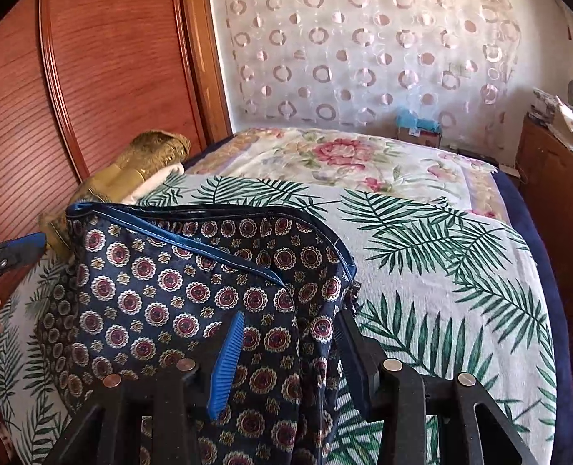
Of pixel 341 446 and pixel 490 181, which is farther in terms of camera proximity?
pixel 490 181

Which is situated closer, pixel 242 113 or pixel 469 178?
pixel 469 178

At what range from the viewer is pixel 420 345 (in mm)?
145

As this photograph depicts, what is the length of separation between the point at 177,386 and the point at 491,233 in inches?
11.82

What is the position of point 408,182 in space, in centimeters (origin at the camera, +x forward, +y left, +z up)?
(81.9, -41.7, 17.8)

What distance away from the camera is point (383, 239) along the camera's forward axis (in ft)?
0.74

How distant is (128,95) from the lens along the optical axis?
2.635 ft

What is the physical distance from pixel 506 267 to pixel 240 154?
1.07 m

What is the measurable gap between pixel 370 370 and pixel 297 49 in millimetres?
2072

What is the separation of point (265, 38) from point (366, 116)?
988 millimetres

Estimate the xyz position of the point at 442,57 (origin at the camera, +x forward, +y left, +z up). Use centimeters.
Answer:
(120.7, -101.7, 119.1)

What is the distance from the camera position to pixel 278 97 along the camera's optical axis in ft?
6.24

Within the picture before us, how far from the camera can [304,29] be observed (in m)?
1.47

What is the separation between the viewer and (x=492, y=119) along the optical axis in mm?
1256

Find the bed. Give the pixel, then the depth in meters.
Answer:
(437,233), 0.226 meters

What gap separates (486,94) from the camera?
1.18 metres

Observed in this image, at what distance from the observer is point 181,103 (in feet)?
3.54

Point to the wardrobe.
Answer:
(95, 71)
